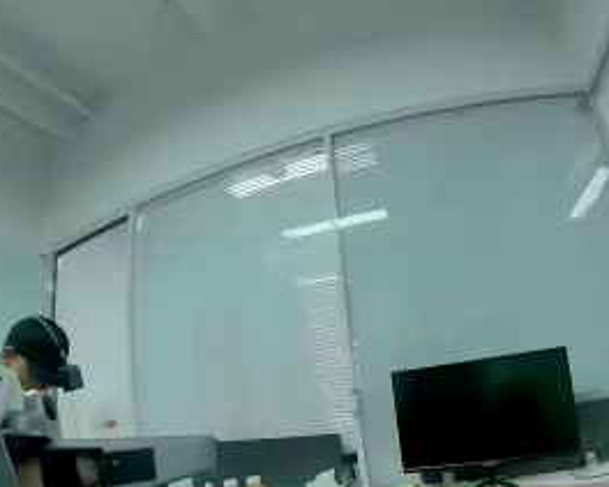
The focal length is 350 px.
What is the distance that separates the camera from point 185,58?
2637 mm

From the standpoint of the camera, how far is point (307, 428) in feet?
4.329

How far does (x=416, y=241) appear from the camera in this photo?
4.657 ft

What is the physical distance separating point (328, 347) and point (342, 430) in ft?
1.150

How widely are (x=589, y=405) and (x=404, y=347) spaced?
2.442ft

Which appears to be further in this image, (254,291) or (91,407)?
(91,407)

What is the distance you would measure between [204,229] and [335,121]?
862 mm

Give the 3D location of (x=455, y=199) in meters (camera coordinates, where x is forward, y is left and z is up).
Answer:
(1.415, -0.617, 0.208)

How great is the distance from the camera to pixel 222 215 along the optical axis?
191.1 centimetres

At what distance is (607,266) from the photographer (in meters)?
1.052

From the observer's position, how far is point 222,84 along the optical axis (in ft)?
7.610

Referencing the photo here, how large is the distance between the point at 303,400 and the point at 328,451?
0.800 ft

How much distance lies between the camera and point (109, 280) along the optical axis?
2194 millimetres

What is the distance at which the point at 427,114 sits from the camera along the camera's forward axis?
1626 mm

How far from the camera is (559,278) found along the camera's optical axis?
3.671 ft

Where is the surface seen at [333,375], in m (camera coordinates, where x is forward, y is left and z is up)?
(1.355, -0.104, -0.528)

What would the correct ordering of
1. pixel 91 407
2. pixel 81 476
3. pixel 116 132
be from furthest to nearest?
pixel 116 132
pixel 91 407
pixel 81 476

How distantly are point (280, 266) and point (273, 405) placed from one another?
0.623 m

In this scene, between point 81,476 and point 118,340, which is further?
point 118,340

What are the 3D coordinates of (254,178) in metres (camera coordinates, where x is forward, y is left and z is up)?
(1.903, 0.254, 0.332)

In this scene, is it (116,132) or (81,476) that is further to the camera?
(116,132)

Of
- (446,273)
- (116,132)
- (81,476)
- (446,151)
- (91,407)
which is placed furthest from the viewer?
(116,132)

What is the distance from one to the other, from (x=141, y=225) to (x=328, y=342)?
1438 millimetres
